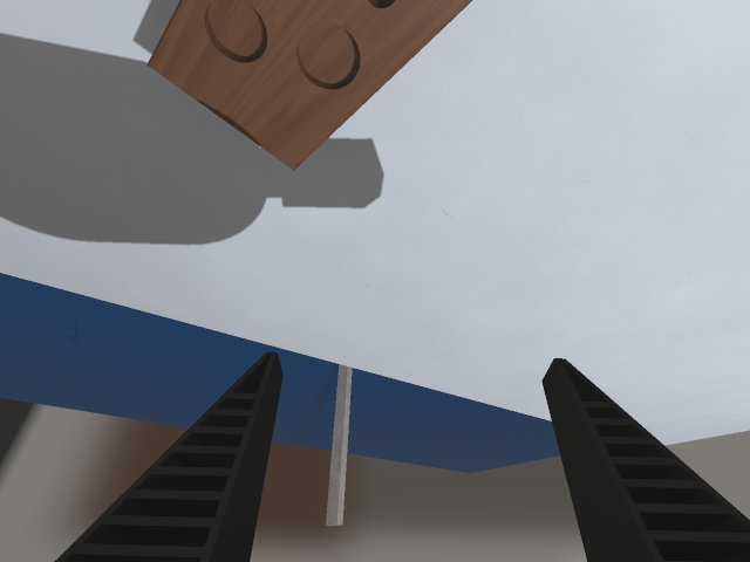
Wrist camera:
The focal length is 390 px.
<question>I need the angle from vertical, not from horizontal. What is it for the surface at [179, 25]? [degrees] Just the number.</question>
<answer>90</answer>
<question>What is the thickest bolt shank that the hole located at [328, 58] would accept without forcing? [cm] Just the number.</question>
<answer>1.9</answer>
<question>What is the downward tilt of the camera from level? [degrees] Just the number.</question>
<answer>36</answer>
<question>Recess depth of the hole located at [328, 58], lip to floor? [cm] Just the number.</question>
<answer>0.3</answer>
